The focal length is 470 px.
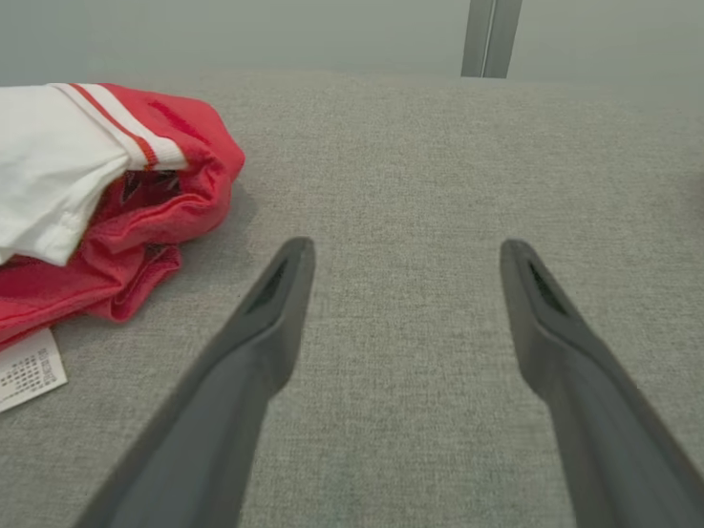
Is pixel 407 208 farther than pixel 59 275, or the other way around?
pixel 407 208

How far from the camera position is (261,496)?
0.511 ft

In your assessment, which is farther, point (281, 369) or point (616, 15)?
point (616, 15)

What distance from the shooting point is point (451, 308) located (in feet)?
0.65

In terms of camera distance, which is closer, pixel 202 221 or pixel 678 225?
pixel 202 221

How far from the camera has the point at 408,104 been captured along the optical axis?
341mm

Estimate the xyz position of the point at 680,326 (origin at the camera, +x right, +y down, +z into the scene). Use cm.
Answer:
(14.0, 2.7, 18.8)

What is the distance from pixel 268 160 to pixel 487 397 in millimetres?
185

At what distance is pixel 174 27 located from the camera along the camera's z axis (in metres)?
0.68

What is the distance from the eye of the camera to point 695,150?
285mm

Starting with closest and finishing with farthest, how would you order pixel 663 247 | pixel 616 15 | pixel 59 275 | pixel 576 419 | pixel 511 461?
pixel 576 419 → pixel 511 461 → pixel 59 275 → pixel 663 247 → pixel 616 15

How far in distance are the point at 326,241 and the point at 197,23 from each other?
0.60 meters

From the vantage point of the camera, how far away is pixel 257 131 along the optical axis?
31.0cm

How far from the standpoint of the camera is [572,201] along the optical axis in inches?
9.70

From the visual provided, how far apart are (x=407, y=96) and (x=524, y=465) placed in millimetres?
280

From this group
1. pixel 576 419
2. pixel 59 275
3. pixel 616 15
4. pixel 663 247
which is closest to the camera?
pixel 576 419

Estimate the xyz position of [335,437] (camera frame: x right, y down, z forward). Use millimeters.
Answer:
(-5, 60, 166)

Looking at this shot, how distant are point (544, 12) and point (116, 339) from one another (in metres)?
0.68

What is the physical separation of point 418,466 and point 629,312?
0.374 ft

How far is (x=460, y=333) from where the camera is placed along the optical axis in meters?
0.19

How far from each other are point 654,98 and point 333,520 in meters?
0.39

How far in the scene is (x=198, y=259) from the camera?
22.5 centimetres

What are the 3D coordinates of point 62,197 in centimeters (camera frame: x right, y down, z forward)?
(-10.2, -2.4, 17.0)
